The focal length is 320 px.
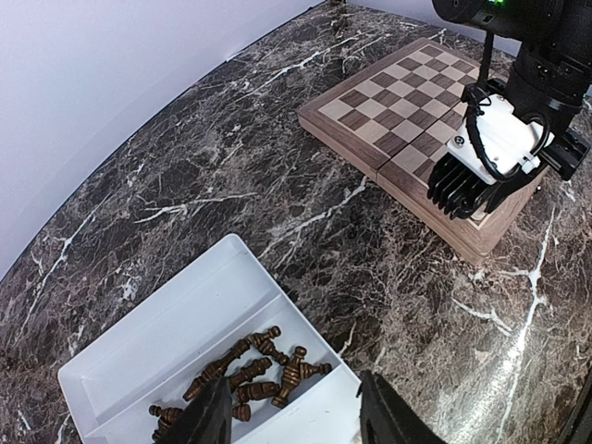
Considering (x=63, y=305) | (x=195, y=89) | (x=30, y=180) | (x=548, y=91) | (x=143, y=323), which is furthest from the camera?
(x=195, y=89)

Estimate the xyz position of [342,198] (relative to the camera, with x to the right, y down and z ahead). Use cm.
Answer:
(6.0, -2.7, 34.6)

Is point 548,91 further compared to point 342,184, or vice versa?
point 342,184

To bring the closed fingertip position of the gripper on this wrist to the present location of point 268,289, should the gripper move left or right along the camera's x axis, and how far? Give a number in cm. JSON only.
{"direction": "left", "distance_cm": 2.2}

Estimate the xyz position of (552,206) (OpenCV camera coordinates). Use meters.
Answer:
(0.314, -0.020, 0.286)

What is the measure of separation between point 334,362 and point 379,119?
27.7 centimetres

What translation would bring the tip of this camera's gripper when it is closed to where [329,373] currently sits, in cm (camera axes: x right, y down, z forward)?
(3.0, 6.4, 13.8)

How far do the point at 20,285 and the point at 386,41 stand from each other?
2.492ft

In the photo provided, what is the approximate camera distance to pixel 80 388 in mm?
276

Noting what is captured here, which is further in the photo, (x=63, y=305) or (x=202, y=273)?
(x=63, y=305)

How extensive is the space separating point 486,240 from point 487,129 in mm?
148

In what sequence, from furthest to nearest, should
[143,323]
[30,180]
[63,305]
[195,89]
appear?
[195,89] > [30,180] > [63,305] > [143,323]

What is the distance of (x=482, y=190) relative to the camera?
156 millimetres

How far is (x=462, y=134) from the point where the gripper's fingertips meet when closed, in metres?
0.17

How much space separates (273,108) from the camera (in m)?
0.45

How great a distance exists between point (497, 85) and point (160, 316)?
387 mm

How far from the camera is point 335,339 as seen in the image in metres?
0.27

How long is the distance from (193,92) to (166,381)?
45.8 cm

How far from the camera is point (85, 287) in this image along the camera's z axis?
35.4cm

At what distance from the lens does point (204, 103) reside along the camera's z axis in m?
0.49

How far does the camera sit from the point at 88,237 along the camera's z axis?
39.6 cm

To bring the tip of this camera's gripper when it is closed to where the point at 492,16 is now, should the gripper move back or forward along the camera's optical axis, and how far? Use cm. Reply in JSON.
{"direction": "forward", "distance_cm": 2.1}

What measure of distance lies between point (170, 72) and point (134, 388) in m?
0.50

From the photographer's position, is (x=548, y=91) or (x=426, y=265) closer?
(x=548, y=91)

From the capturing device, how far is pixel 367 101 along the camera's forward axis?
0.38 m

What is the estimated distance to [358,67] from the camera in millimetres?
464

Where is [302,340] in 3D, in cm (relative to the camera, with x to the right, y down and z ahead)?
(1.3, 10.7, 27.6)
